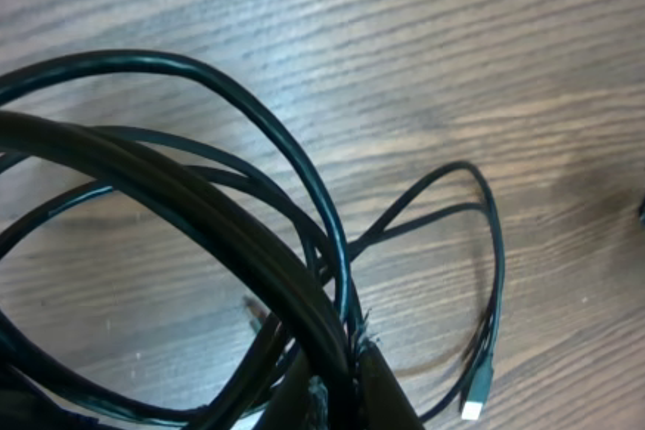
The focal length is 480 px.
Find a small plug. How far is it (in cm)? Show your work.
Location: (481, 384)
Edge pixels: (468, 420), (490, 356)
Apparent size = sqrt((490 - 468)^2 + (420 - 356)^2) = 68 px
Real size: about 4.6 cm
Distance = focal length * real size / apparent size = 480 * 4.6 / 68 = 32.5 cm
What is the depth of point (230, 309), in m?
0.262
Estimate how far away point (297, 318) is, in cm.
8.1
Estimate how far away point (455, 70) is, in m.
0.281
